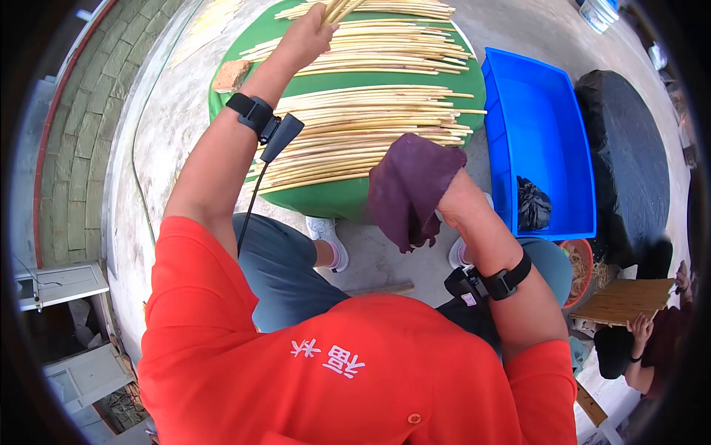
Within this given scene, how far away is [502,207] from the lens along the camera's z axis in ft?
2.030

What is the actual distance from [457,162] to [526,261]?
137 millimetres

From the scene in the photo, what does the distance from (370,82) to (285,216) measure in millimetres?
525

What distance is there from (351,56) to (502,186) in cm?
59.3

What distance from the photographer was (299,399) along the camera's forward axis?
0.137 meters

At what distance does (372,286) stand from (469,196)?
1.932ft

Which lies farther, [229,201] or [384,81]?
[384,81]

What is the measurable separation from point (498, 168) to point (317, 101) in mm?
583

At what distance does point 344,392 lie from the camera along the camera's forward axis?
15.3 centimetres

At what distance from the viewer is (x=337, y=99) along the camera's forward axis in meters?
0.514

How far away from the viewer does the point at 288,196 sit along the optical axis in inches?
21.86

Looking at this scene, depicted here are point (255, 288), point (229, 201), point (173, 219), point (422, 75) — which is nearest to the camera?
point (173, 219)

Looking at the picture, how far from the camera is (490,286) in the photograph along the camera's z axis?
227 millimetres

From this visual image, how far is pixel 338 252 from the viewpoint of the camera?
0.675m

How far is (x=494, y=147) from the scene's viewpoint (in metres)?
0.632

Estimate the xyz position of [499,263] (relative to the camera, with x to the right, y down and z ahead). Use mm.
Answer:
(153, 47, 207)

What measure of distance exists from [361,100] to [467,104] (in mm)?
281

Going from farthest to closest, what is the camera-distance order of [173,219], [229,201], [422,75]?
[422,75]
[229,201]
[173,219]

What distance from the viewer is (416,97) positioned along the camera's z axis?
1.629ft

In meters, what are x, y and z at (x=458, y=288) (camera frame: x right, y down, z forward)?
(0.125, 0.084, 0.251)

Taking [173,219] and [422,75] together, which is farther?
[422,75]

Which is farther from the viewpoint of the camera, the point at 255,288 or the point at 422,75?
the point at 422,75

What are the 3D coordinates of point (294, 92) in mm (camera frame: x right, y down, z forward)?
(-172, -350, 542)
